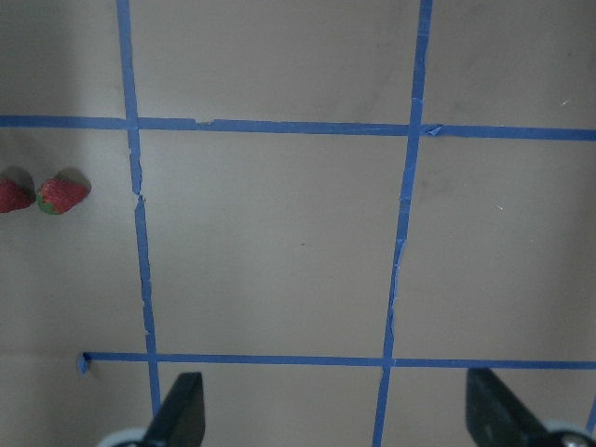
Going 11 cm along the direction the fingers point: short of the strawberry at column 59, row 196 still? Yes.
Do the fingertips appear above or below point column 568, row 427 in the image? Above.
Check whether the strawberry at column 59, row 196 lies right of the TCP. No.
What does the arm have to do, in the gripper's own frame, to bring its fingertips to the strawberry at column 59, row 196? Left 21.7 cm / up 6.1 cm / forward 20.9 cm.
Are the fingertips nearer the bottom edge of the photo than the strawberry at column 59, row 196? Yes.
